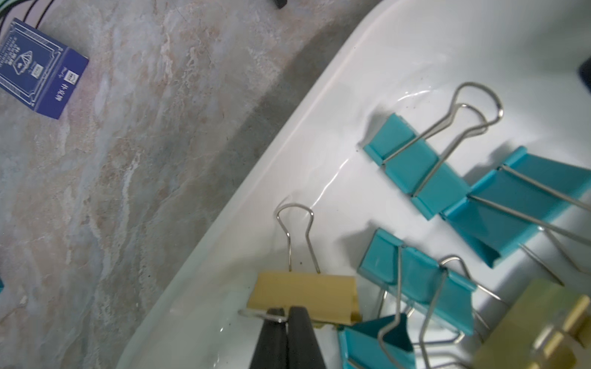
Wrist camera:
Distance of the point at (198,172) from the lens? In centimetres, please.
18.2
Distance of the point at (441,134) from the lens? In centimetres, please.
14.4
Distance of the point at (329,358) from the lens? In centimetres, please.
14.1
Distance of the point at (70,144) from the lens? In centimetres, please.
21.4
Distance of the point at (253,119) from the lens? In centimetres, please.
17.8
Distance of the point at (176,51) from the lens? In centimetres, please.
20.3
